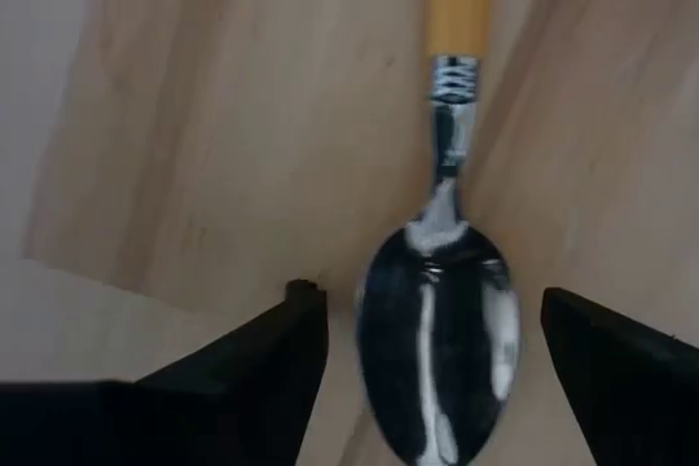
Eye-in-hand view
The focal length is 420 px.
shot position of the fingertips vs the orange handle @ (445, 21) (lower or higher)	lower
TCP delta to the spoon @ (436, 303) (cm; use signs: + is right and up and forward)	(-0.3, 0.4, -0.4)
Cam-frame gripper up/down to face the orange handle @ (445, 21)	up
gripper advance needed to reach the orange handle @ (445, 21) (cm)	1.0
